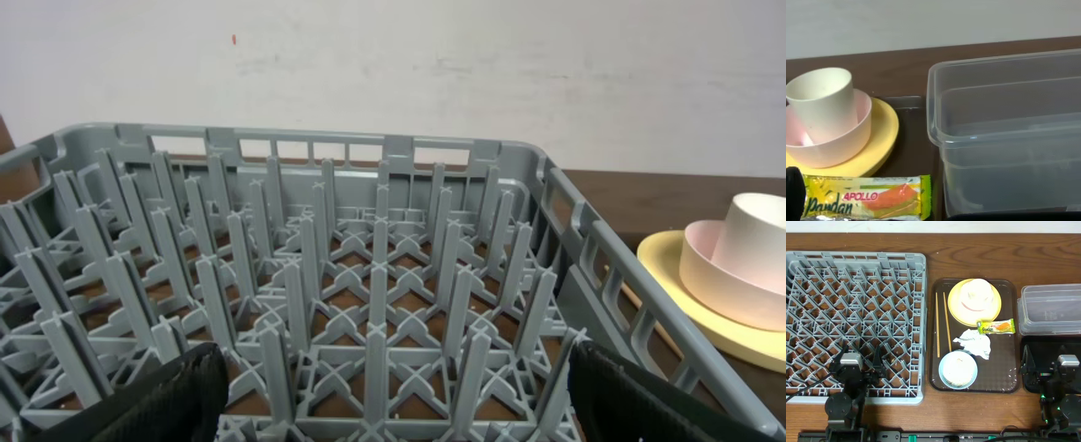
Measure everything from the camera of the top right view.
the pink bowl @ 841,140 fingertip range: 24.0 cm
